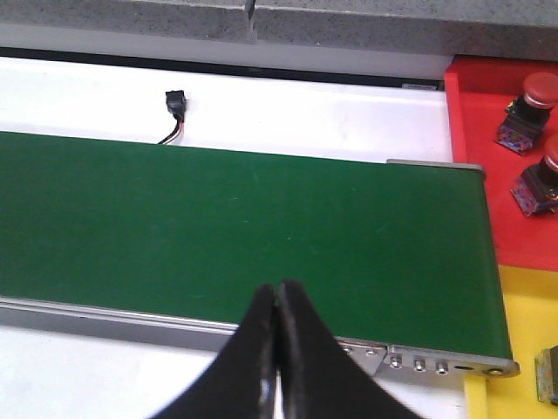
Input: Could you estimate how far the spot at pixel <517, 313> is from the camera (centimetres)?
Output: The spot at pixel <517, 313> sits 34.8 centimeters from the camera.
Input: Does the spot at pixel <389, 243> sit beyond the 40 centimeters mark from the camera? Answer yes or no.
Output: No
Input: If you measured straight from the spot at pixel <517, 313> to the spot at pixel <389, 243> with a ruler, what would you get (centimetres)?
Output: The direct distance between the spot at pixel <517, 313> and the spot at pixel <389, 243> works out to 13.2 centimeters.
